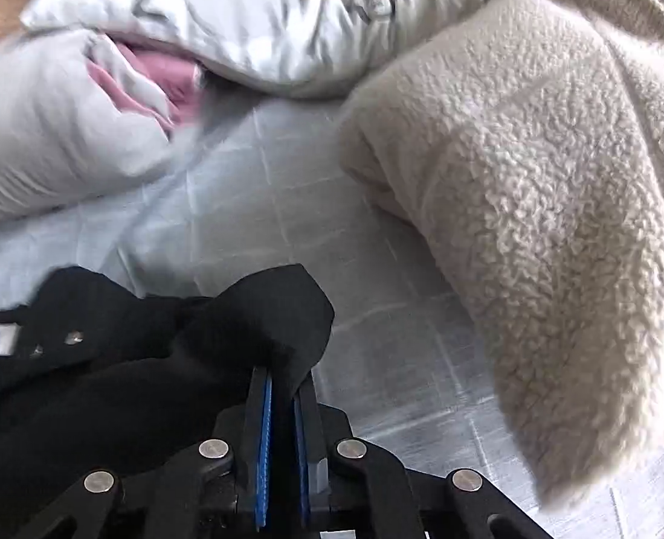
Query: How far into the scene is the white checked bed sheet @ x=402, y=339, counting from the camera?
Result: About 21.8 cm
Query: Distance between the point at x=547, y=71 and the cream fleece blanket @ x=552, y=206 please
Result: About 7.7 cm
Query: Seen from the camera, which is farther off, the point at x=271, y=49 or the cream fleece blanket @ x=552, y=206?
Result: The point at x=271, y=49
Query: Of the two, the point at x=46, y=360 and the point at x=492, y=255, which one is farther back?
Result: The point at x=46, y=360
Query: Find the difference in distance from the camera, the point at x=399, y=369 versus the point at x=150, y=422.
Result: About 6.7 cm
